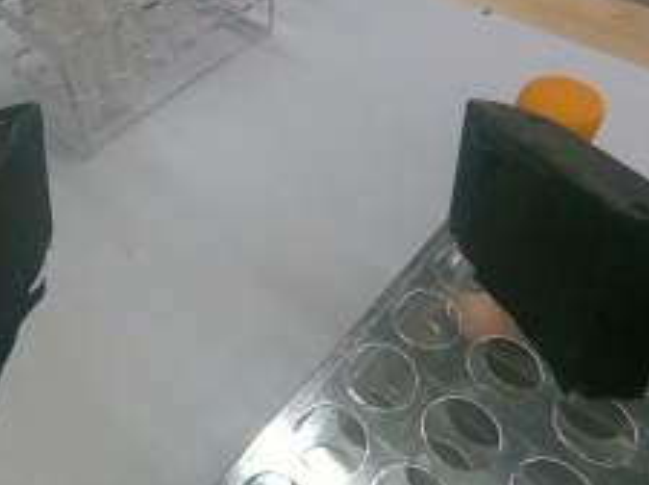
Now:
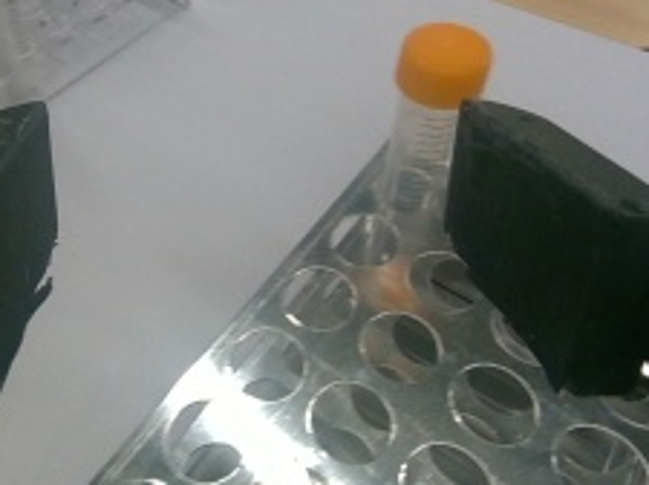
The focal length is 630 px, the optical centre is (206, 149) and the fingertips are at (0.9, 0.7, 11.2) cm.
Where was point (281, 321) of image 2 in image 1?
[394, 339]
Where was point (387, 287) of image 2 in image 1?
[486, 315]
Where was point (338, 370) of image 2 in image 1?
[449, 385]
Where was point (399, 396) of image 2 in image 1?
[503, 413]
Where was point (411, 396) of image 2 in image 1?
[515, 414]
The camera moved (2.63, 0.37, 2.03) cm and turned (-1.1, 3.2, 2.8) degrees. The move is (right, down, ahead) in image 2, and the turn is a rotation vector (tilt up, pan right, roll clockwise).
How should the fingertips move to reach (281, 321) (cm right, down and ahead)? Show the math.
Match in image 1: (394, 339)
Lens distortion: small
Corrected for the turn = (394, 339) rotated by (1.1, -3.2, -2.8) degrees = (364, 315)
Shift in x = 364 - 281 = 83 px
Pixels from centre = 364 - 206 = 158 px
Depth = (focal length * move right - pixels from centre * move ahead) / shift = (630 * 2.63 - 158 * 2.03) / 83 = (1656.9 - 320.74) / 83 = 1336.16 / 83 = 16.1 cm
Right of the camera = (x - centre x) * depth / focal length = (281 - 206) * 16.1 / 630 = 1.9 cm
Down from the camera = (y - centre y) * depth / focal length = (321 - 149) * 16.1 / 630 = 4.4 cm
Offset = (right, down, depth) - fingertips = (1.9, 4.4, 16.1) - (0.9, 0.7, 11.2) = (1.0, 3.7, 4.9) cm
Between the fingers? no
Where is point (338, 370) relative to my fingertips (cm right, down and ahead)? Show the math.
Match in image 1: (449, 385)
Lens distortion: small
Corrected for the turn = (449, 385) rotated by (1.1, -3.2, -2.8) degrees = (418, 356)
Shift in x = 418 - 338 = 80 px
Pixels from centre = 418 - 206 = 212 px
Depth = (focal length * move right - pixels from centre * move ahead) / shift = (630 * 2.63 - 212 * 2.03) / 80 = (1656.9 - 430.36) / 80 = 1226.54 / 80 = 15.3 cm
Right of the camera = (x - centre x) * depth / focal length = (338 - 206) * 15.3 / 630 = 3.2 cm
Down from the camera = (y - centre y) * depth / focal length = (370 - 149) * 15.3 / 630 = 5.4 cm
Offset = (right, down, depth) - fingertips = (3.2, 5.4, 15.3) - (0.9, 0.7, 11.2) = (2.3, 4.7, 4.1) cm
Between the fingers? no
